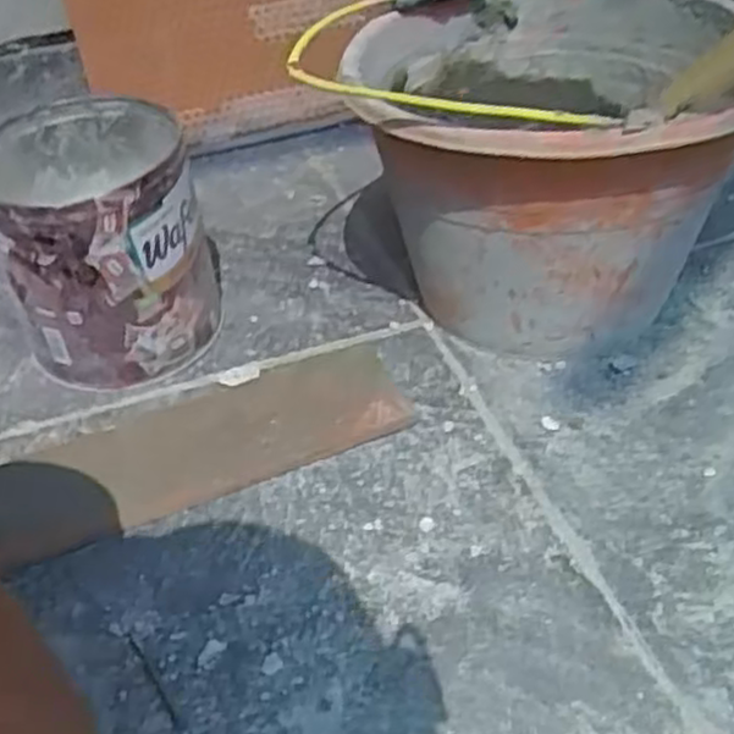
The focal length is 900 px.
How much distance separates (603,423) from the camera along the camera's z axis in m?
0.60

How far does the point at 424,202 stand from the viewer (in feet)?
1.90

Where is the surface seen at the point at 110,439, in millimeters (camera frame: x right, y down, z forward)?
(-174, 49, 609)

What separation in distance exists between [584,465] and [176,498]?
0.26 m

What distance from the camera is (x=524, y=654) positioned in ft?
1.56

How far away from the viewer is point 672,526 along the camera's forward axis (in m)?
0.53

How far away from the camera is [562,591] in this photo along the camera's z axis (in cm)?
50.4

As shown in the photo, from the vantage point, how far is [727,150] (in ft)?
1.77

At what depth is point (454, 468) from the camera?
578 mm

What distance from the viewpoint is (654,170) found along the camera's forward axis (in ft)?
1.72

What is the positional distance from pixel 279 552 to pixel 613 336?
0.963 ft

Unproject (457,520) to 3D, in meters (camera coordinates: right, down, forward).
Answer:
(0.055, 0.094, 0.544)

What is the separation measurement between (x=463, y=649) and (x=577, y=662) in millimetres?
60

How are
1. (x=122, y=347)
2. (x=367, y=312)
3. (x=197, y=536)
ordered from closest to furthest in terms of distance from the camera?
(x=197, y=536) < (x=122, y=347) < (x=367, y=312)

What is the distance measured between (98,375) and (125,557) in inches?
6.30

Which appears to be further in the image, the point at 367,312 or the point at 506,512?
the point at 367,312

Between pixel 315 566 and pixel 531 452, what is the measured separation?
16.3 centimetres

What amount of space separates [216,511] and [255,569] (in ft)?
0.18

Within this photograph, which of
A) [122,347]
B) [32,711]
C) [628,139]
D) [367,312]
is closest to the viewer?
[32,711]

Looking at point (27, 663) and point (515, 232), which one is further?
point (515, 232)

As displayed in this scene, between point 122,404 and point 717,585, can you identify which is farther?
point 122,404

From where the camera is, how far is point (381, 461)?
23.10 inches

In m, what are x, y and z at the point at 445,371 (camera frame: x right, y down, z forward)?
(0.057, 0.004, 0.651)
